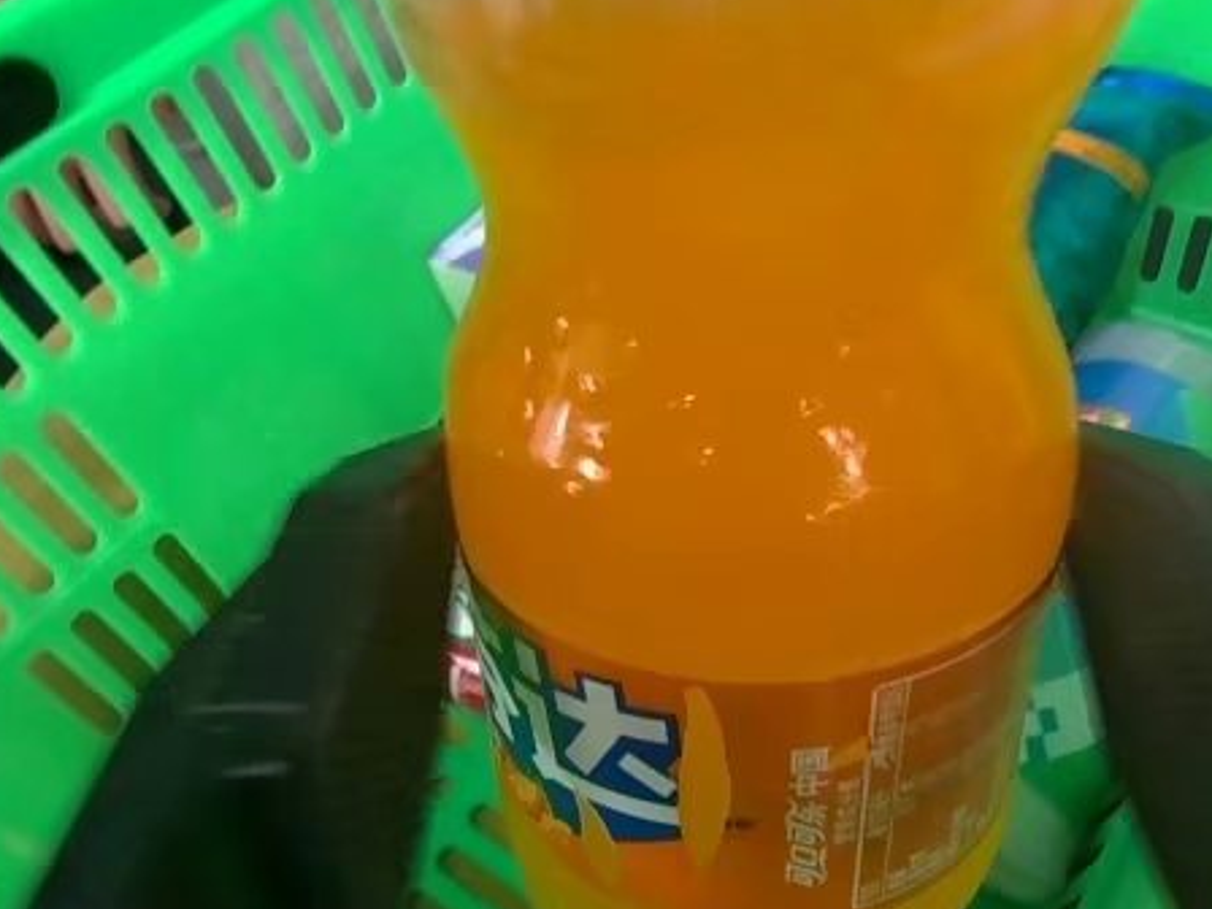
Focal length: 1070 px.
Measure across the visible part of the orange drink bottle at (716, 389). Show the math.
Real span: about 5.3 cm
Edge pixels: (450, 389), (1072, 389)
Apparent span = 1072 - 450 = 622 px
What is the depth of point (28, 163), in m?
0.22
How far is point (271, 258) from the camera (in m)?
0.27
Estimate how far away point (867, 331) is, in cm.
7.8
